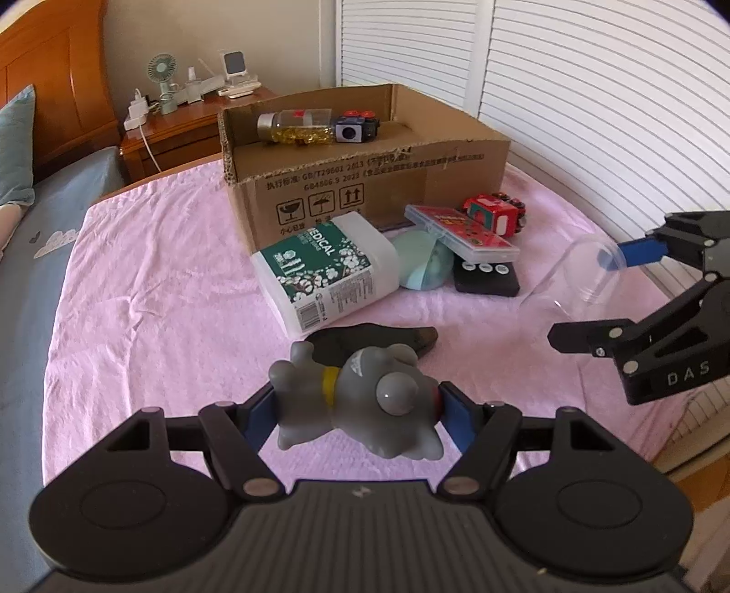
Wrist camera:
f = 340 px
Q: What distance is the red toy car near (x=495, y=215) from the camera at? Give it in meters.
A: 0.254 m
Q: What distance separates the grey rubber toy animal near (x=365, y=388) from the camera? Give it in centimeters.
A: 12.0 cm
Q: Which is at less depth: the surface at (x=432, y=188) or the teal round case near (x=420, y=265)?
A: the teal round case near (x=420, y=265)
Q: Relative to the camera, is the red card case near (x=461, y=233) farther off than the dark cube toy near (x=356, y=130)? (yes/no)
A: no
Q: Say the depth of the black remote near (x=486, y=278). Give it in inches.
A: 9.5 in
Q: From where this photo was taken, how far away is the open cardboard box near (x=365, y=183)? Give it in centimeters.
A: 24.3 cm
